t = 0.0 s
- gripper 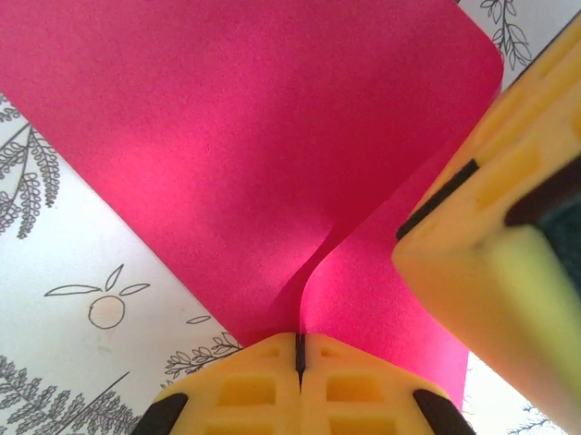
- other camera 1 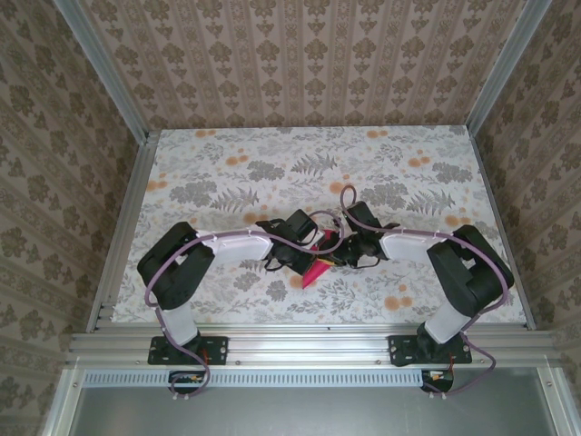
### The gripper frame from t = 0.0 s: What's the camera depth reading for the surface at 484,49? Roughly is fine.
95 millimeters.

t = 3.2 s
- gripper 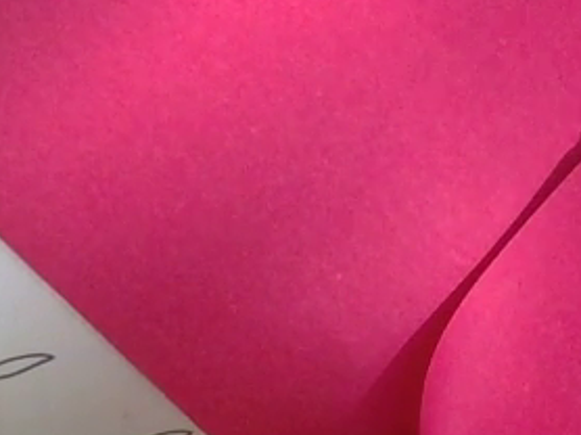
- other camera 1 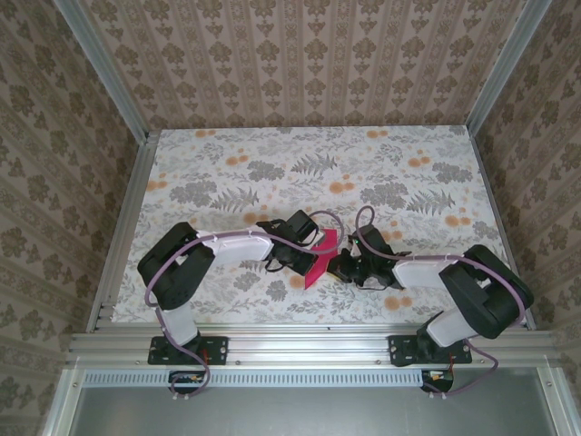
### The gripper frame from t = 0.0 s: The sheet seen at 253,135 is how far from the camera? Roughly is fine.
87 millimeters.

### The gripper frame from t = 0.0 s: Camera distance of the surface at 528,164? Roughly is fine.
37 millimeters.

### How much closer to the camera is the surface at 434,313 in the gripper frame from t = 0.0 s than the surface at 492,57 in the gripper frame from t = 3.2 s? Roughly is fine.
27 millimeters.

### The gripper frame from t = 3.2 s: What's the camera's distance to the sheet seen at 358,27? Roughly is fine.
87 millimeters.

